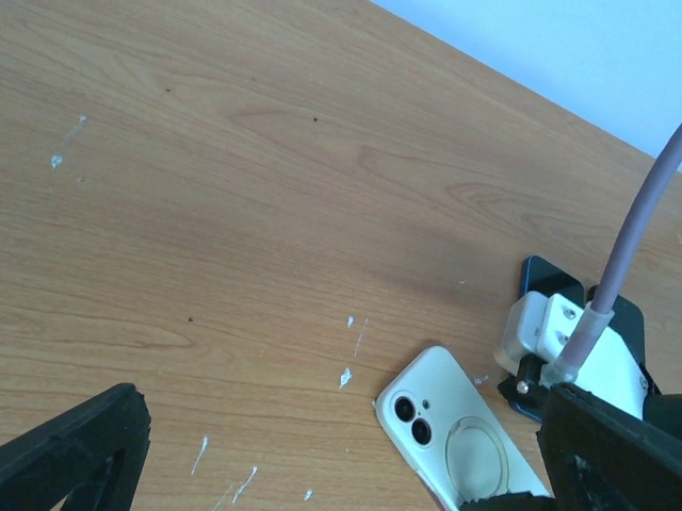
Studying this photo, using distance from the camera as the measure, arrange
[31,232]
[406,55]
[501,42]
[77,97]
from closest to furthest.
[31,232]
[77,97]
[406,55]
[501,42]

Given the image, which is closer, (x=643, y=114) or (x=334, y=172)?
(x=334, y=172)

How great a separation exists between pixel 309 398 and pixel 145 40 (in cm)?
27.5

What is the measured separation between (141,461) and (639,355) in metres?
0.465

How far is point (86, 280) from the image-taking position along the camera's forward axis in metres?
0.228

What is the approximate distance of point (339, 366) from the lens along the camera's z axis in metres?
0.275

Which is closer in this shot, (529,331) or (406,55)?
(529,331)

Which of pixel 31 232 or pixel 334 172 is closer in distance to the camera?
pixel 31 232

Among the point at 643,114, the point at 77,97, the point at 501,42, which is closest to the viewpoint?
the point at 77,97

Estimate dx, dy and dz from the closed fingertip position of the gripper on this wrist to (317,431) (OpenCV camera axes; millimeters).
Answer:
(-14, 72, 159)

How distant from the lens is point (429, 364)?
291mm

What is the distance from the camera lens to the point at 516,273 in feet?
1.253

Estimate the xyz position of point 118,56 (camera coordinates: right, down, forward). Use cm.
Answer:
(-15.1, -13.8, 28.4)

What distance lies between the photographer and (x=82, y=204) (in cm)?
24.1

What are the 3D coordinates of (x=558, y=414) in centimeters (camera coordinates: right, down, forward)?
(4.6, 3.3, 8.6)

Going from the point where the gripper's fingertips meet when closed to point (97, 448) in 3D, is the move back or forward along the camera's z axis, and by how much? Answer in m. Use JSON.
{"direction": "back", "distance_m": 0.019}

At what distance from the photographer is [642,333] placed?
417 millimetres

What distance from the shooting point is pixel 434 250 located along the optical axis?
13.67 inches

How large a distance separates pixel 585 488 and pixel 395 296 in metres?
0.236

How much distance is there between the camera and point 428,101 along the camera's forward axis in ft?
1.359

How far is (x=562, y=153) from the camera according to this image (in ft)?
1.609

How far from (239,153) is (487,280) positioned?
0.231 metres

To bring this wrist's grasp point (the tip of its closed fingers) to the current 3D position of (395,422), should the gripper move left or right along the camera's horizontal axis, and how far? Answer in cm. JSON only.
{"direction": "right", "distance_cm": 3.6}

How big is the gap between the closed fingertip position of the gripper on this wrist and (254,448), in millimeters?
166

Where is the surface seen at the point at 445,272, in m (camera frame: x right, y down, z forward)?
(0.090, 0.013, 0.345)

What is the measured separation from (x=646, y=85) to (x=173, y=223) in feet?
1.841

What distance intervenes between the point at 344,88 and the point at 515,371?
27.4 centimetres
